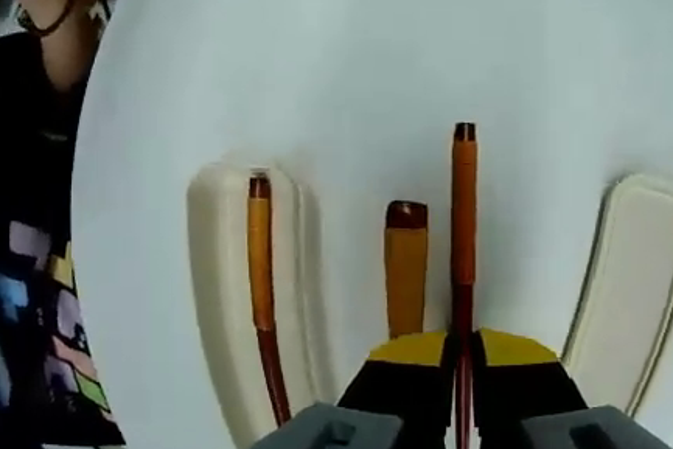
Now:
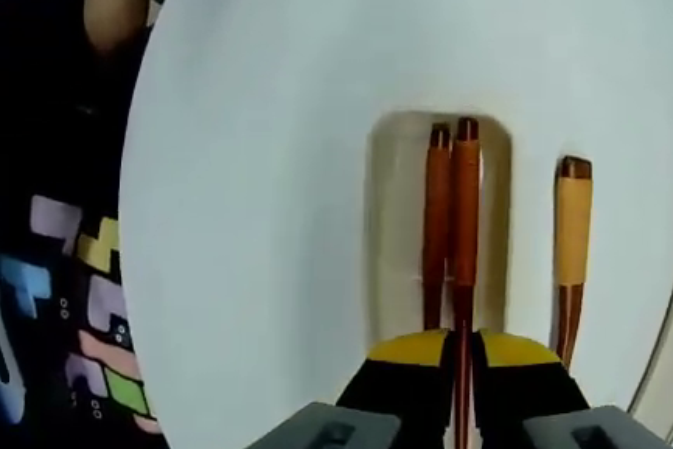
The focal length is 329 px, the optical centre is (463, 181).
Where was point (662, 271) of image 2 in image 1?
[544, 331]
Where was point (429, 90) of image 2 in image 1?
[263, 135]
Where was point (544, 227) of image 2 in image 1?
[376, 279]
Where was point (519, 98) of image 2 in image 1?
[349, 135]
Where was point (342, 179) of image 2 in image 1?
[200, 223]
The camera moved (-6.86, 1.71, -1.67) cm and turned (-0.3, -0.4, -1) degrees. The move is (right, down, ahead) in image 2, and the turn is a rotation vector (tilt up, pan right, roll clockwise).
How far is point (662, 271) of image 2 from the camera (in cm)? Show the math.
Same point in image 1: (544, 331)
Lens distortion: too large to triangulate
Estimated depth ~ 14.3 cm
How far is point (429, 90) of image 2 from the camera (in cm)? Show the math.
Same point in image 1: (263, 135)
Lens distortion: too large to triangulate
Estimated depth ~ 13.7 cm
